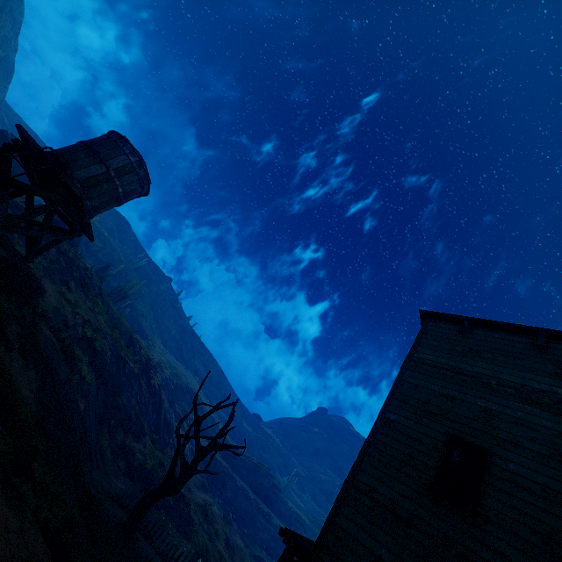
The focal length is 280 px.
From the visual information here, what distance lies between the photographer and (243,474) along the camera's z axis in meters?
47.4

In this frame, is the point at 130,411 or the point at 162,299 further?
the point at 162,299

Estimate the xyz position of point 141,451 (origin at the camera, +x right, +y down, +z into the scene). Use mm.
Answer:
(-10115, 12413, 20422)

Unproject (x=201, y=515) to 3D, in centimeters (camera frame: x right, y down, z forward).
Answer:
(-616, 1813, 2177)

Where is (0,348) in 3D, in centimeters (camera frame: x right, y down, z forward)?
(-774, 185, 775)

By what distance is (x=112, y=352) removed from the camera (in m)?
22.0

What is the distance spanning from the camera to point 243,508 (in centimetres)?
4088

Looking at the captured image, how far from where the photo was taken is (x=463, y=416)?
6914 mm

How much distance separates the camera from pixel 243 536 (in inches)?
1463

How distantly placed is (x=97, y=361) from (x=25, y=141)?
48.0 ft

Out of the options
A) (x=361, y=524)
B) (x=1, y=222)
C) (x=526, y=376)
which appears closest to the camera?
(x=361, y=524)

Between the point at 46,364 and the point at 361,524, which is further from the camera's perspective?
the point at 46,364

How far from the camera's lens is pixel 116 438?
18547mm

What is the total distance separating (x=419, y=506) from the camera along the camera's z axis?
5.79 metres

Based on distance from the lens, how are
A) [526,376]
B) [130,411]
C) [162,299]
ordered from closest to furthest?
[526,376] < [130,411] < [162,299]

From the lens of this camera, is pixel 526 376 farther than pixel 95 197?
No

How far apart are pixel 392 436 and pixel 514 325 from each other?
16.3ft

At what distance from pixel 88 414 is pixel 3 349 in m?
8.17

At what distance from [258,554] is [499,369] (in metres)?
44.3

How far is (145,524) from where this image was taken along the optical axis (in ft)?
42.5

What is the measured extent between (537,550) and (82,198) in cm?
1359

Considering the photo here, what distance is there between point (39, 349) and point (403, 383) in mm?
11948

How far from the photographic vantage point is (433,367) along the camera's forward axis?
8281 millimetres
